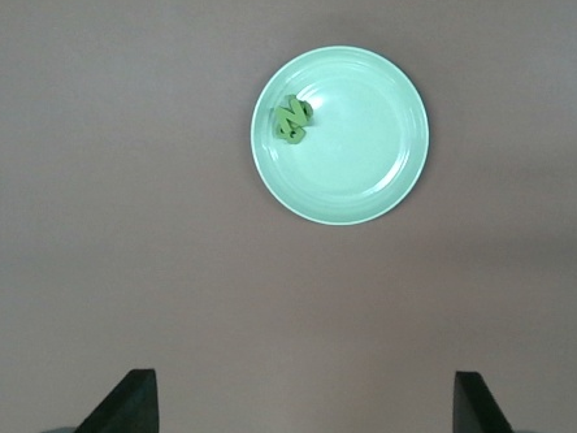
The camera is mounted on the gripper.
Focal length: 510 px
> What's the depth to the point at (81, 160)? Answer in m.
~0.641 metres
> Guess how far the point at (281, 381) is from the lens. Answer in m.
~0.660 metres
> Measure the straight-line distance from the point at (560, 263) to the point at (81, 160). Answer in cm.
~59.6 centimetres
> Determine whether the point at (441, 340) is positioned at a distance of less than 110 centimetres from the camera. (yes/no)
Yes
